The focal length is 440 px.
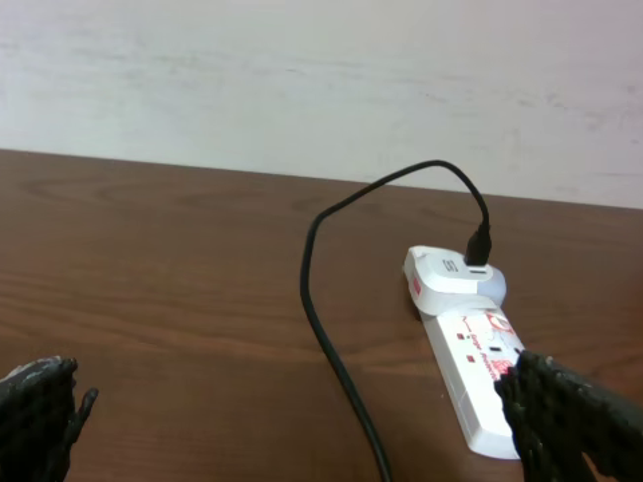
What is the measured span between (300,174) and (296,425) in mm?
392

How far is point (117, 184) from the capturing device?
52.3 cm

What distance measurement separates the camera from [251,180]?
579mm

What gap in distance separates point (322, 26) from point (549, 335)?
1.327ft

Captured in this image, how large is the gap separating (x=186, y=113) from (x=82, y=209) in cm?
18.5

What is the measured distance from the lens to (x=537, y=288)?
0.446 meters

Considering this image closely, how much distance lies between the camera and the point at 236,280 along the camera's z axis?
39.2 centimetres

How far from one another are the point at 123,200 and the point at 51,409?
0.457 m

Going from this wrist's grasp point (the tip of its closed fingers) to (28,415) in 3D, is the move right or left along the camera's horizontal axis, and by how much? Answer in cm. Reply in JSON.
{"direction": "left", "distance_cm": 4.3}

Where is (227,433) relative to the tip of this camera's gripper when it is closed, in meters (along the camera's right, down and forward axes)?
(-0.049, 0.083, 0.166)

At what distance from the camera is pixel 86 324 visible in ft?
1.043

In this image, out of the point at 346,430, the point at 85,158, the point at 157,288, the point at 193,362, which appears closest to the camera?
the point at 346,430

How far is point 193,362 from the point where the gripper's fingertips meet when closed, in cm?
23.1

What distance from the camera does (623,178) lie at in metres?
0.626

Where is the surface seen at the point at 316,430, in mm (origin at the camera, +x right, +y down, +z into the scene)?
(-4, 119, 272)

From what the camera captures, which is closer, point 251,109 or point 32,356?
point 32,356

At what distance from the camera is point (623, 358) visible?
376 millimetres

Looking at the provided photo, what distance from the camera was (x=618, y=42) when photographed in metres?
0.535

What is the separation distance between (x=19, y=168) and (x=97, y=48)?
0.186 meters

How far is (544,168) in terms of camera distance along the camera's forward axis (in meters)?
0.613

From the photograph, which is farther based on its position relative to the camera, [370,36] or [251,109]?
[251,109]

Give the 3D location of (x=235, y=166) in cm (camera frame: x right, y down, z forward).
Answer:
(-12.1, -10.3, 59.5)

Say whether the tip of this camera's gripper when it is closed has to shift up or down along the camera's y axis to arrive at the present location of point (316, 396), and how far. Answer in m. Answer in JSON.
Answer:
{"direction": "down", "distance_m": 0.071}

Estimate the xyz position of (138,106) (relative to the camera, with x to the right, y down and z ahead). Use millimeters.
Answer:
(-240, -176, 547)

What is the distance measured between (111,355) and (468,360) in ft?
0.827

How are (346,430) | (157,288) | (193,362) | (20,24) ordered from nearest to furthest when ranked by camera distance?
(346,430)
(193,362)
(157,288)
(20,24)

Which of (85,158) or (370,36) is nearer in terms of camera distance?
(370,36)
